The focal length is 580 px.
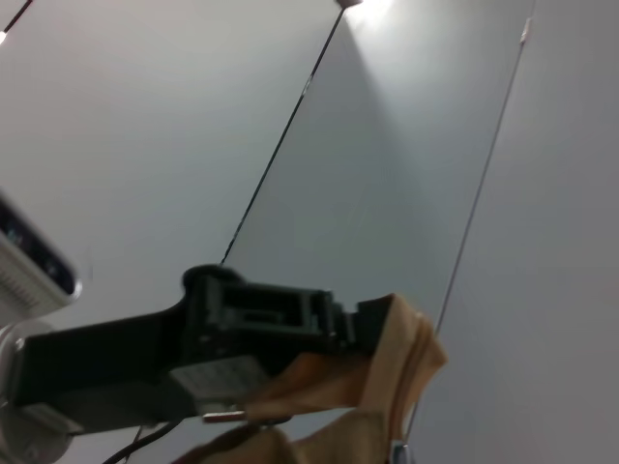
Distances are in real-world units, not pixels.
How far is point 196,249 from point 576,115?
0.537 meters

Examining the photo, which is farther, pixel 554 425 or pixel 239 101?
pixel 239 101

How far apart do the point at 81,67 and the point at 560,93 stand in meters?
0.594

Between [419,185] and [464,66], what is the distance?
0.652 ft

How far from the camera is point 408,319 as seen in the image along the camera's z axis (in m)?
0.193

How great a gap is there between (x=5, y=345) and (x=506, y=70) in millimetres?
675

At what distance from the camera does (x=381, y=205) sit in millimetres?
747

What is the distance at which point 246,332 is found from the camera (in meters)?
0.186

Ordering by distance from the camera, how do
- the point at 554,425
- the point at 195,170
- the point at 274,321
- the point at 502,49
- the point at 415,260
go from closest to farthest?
the point at 274,321
the point at 554,425
the point at 415,260
the point at 502,49
the point at 195,170

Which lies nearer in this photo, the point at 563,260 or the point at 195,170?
the point at 563,260

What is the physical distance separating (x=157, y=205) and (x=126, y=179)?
5.6 cm

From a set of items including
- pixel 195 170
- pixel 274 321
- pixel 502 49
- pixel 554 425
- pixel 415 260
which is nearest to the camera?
pixel 274 321

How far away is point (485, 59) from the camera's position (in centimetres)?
78.0

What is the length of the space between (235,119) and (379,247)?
1.215ft

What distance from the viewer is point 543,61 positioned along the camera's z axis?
0.709 meters

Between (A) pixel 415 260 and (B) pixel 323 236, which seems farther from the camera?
(B) pixel 323 236

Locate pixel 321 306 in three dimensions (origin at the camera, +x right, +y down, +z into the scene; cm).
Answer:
(0.2, 2.5, 19.7)

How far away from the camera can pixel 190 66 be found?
0.886 metres

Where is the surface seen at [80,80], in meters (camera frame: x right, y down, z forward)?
(-0.307, -0.199, 0.771)

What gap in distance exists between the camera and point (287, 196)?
0.892 meters

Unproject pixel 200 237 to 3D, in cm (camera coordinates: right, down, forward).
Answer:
(-17.3, 0.6, 87.7)

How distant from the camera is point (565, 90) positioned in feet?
2.169

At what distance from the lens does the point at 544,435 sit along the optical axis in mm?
469
